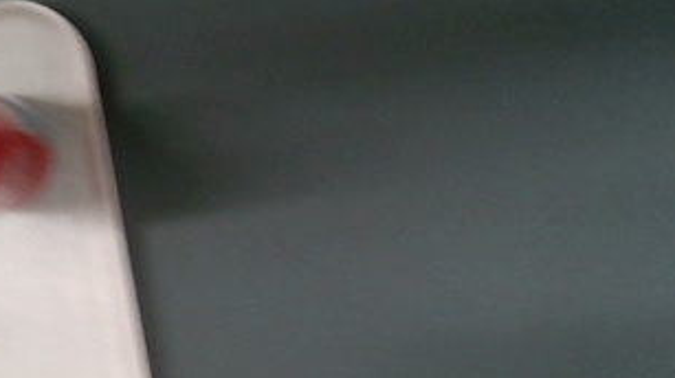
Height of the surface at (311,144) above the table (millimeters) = 0
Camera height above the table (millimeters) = 385
